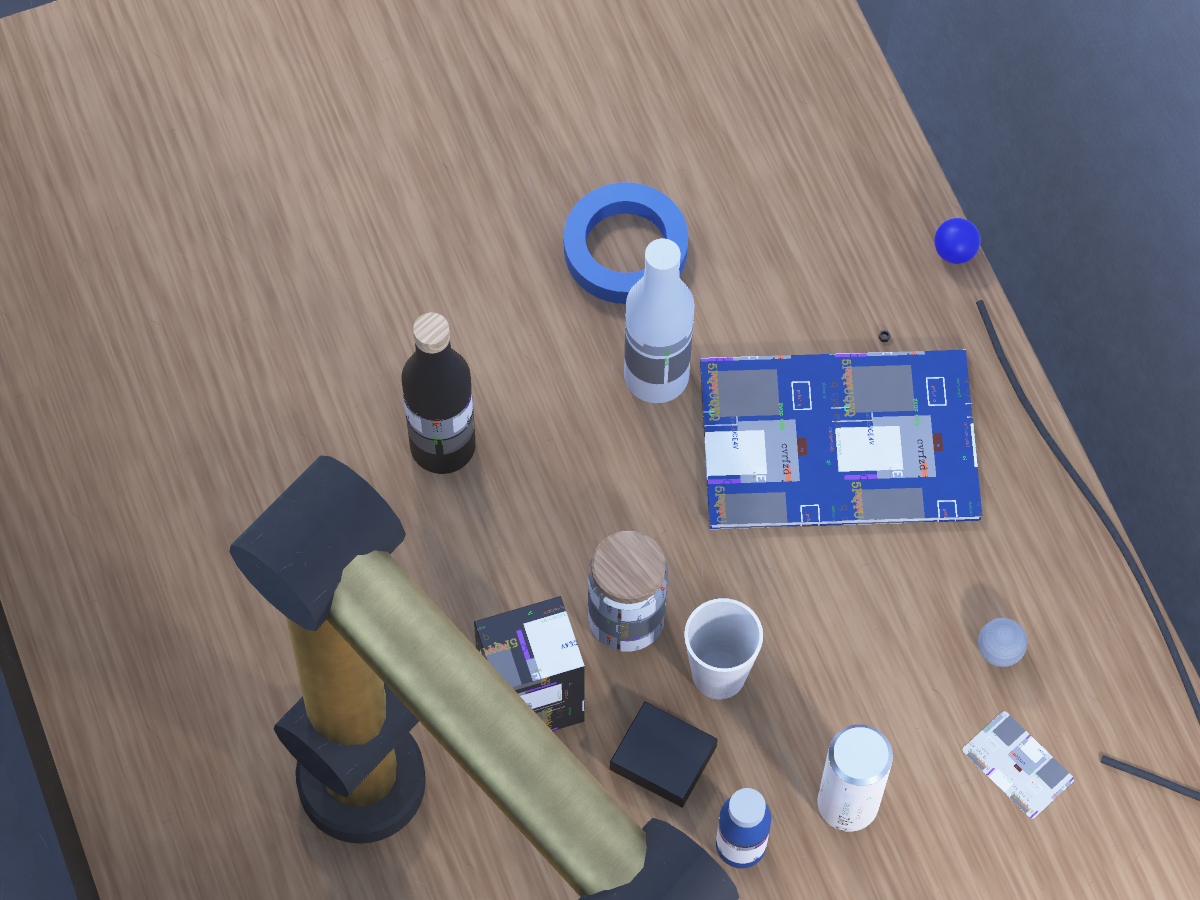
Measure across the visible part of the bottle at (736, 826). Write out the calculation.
Physical size ≈ 4.2 cm
Opposite edges: (718, 824), (768, 831)
Size in pixels = √((768 − 718)² + (831 − 824)²) = 50 px
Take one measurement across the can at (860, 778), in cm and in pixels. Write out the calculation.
Physical size ≈ 5.2 cm
Opposite edges: (824, 770), (885, 785)
Size in pixels = √((885 − 824)² + (785 − 770)²) = 63 px
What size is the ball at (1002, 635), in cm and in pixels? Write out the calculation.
Physical size ≈ 4.2 cm
Opposite edges: (1002, 618), (1002, 666)
Size in pixels = 666 − 618 = 48 px
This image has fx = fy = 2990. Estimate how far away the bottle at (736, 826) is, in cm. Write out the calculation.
Distance = focal length × physical size ÷ size in pixels = 2990 × 4.2 ÷ 50 = 251.2 cm
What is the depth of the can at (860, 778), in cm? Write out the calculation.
Distance = focal length × physical size ÷ size in pixels = 2990 × 5.2 ÷ 63 = 246.8 cm
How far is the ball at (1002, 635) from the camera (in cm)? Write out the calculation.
Distance = focal length × physical size ÷ size in pixels = 2990 × 4.2 ÷ 48 = 261.6 cm
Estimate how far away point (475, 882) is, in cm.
254.7
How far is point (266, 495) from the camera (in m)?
2.696
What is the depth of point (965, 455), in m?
2.705
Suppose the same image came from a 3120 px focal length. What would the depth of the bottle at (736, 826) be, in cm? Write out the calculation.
Distance = focal length × physical size ÷ size in pixels = 3120 × 4.2 ÷ 50 = 262.1 cm
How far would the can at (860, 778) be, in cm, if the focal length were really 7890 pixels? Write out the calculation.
Distance = focal length × physical size ÷ size in pixels = 7890 × 5.2 ÷ 63 = 651.2 cm
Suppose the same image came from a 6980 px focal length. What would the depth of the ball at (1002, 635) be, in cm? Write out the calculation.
Distance = focal length × physical size ÷ size in pixels = 6980 × 4.2 ÷ 48 = 610.8 cm
